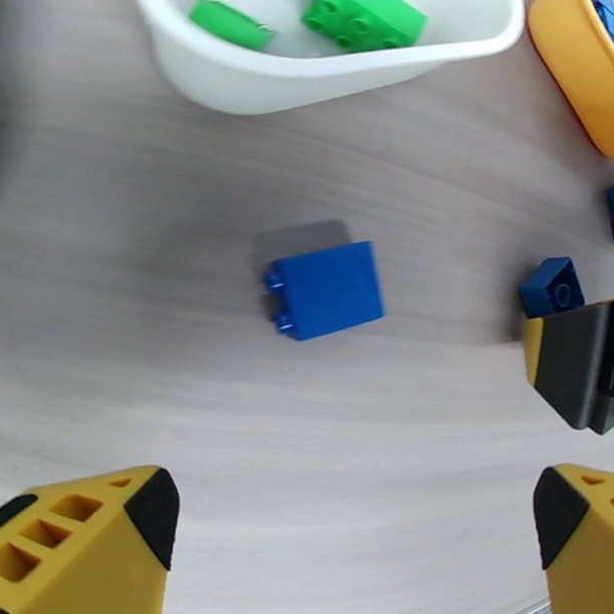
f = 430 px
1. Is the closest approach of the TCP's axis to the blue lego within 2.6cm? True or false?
true
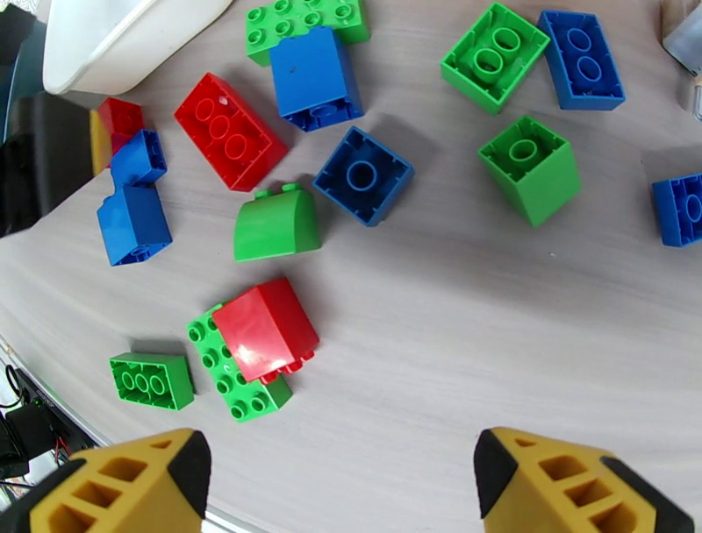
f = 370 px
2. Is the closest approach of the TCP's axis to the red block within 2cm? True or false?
false
